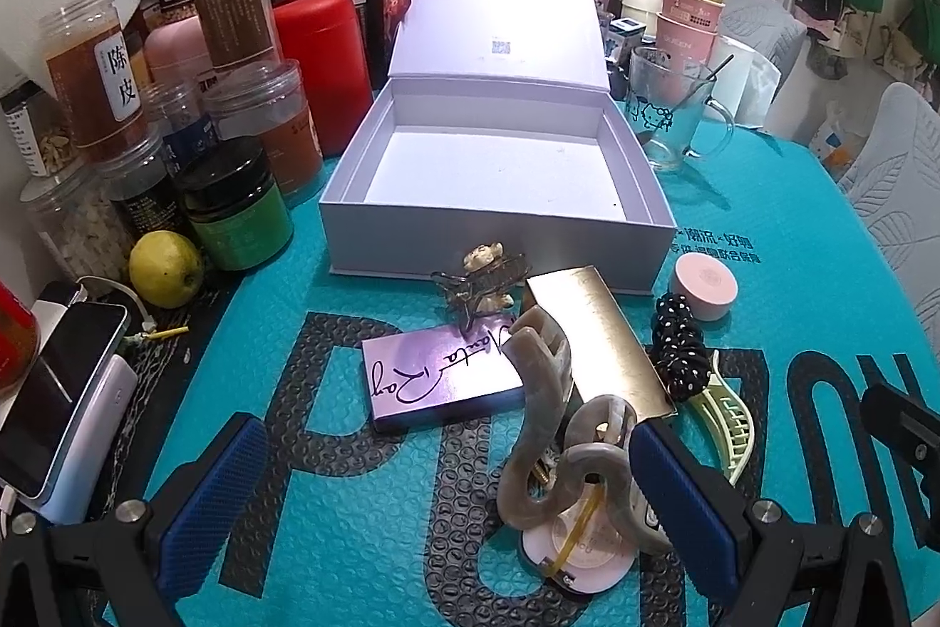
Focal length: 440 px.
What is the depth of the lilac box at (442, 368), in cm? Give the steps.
True size ≈ 5.1 cm
Edges: (434, 327), (452, 419)
Apparent size = √((452 − 434)² + (419 − 327)²) = 94 px
Depth = focal length × true size ÷ apparent size = 440 × 5.1 ÷ 94 = 23.9 cm
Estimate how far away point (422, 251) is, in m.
0.271
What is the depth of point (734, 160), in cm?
40.7
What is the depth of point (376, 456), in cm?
20.6
